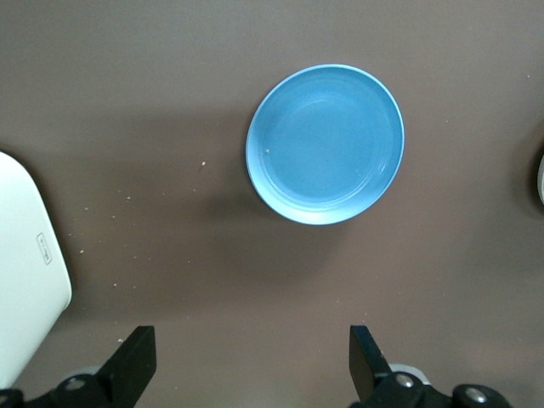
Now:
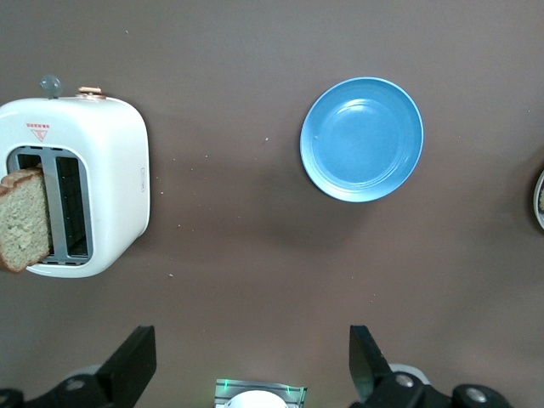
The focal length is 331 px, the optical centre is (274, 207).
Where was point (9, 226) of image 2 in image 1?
out of view
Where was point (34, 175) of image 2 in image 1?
out of view
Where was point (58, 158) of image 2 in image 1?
out of view
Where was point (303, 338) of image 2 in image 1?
[293, 373]
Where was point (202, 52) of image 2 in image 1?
[86, 59]
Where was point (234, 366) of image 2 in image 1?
out of view
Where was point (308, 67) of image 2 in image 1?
[240, 60]
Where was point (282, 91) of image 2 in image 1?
[212, 97]
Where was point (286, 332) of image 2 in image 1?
[272, 371]
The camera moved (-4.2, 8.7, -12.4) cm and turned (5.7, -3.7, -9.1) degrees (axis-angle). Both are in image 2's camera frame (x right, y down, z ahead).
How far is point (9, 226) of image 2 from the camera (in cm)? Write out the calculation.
Match in image 1: out of view, so can't triangulate
Depth by eye ~ 34.9 cm
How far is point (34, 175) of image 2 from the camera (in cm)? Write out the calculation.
Match in image 1: out of view, so can't triangulate
Depth by eye ~ 37.6 cm
